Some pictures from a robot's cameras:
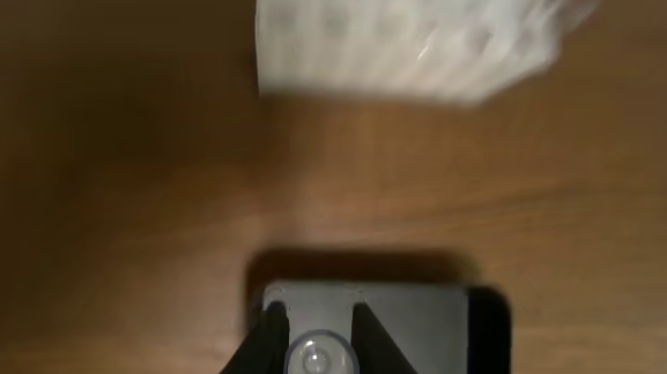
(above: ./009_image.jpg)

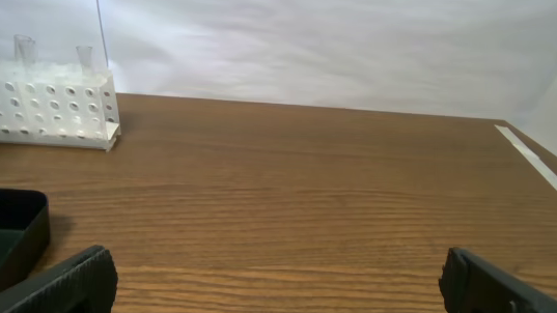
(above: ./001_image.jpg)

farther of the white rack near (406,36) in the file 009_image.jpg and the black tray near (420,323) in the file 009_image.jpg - the black tray
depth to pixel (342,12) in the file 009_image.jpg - 21 cm
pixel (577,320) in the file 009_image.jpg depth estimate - 32 cm
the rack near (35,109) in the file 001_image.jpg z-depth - 41 cm
